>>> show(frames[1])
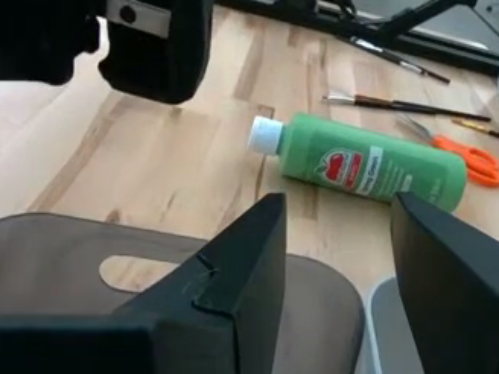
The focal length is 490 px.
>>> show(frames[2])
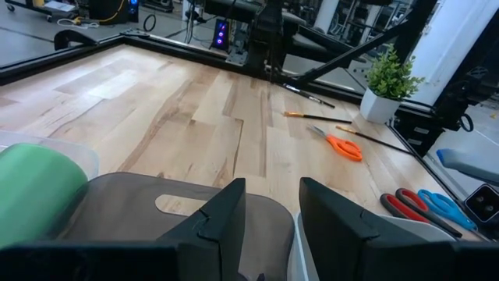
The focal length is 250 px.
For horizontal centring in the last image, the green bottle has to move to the right.
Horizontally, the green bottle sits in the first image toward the right.
